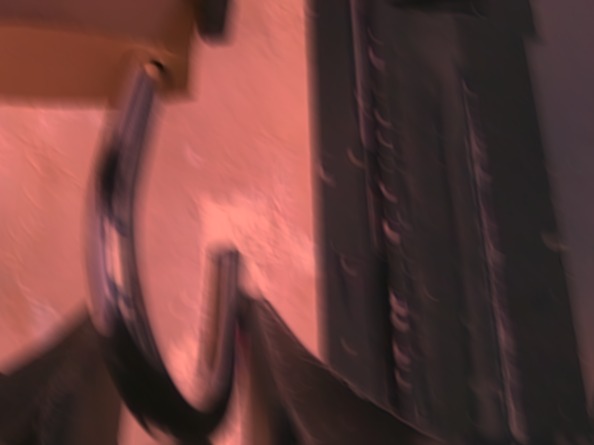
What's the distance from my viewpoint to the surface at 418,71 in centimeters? That's 42.2 centimetres.
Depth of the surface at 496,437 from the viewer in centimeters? The surface at 496,437 sits about 35.4 centimetres away.
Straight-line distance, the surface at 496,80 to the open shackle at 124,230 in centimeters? About 38.4 centimetres, straight-line.
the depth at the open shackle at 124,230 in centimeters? Roughly 9.7 centimetres from the viewpoint.
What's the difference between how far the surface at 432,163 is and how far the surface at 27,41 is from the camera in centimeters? 28.3 centimetres farther.
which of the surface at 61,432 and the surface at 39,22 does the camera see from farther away I'd go with the surface at 39,22.
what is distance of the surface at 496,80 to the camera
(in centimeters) It's roughly 43.7 centimetres from the lens.
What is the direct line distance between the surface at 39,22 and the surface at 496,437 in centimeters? Around 31.7 centimetres.
